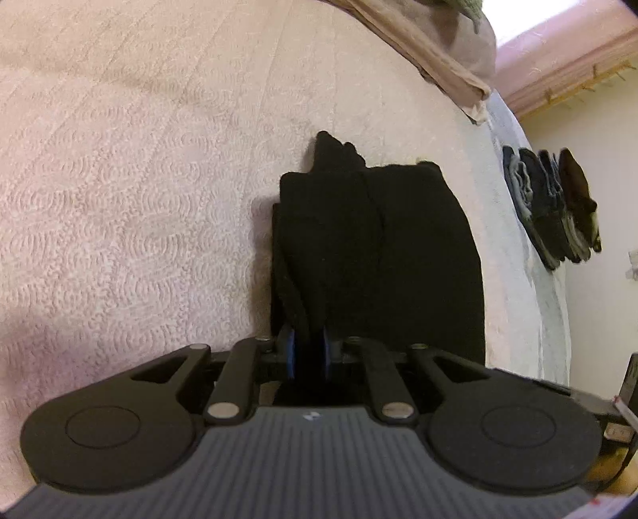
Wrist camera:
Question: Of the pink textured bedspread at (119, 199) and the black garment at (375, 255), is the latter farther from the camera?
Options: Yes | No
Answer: Yes

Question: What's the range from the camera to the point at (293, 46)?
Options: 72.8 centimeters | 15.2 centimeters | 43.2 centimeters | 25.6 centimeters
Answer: 25.6 centimeters

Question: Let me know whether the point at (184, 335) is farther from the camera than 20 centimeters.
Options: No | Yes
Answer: No

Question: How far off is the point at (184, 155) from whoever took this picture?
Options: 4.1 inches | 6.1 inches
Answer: 6.1 inches

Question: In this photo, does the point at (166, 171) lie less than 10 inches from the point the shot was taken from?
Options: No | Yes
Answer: Yes

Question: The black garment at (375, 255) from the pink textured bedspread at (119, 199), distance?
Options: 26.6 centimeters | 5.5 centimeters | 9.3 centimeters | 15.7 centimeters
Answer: 15.7 centimeters

